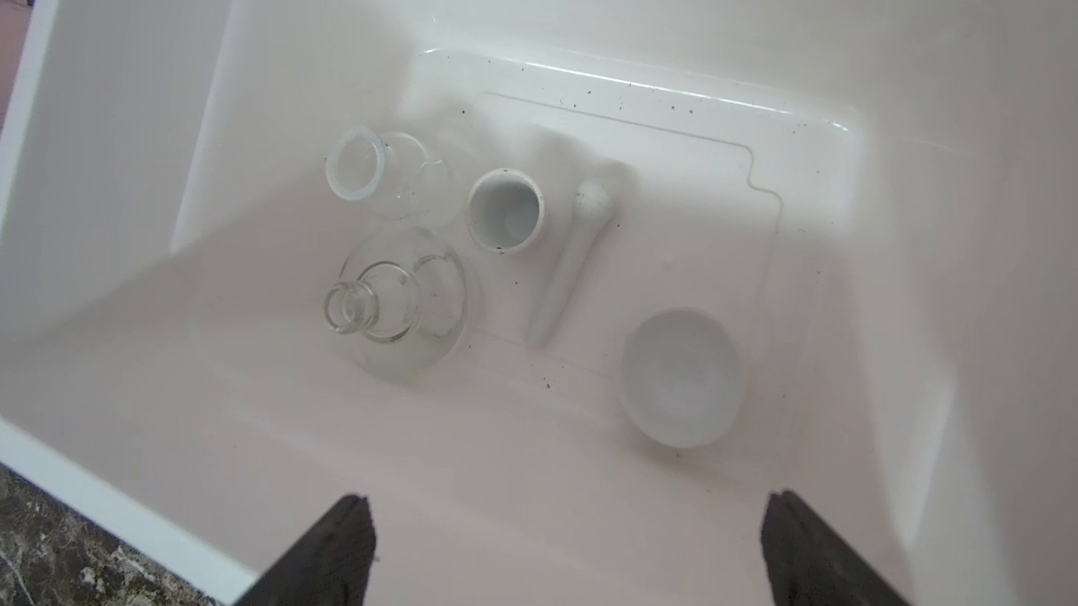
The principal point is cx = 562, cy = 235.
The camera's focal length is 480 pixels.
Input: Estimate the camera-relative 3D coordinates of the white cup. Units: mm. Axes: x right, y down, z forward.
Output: (-32, -18, 264)
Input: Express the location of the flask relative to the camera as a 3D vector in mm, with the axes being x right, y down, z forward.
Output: (-82, 29, 245)
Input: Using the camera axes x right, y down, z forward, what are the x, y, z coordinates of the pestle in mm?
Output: (4, 12, 280)
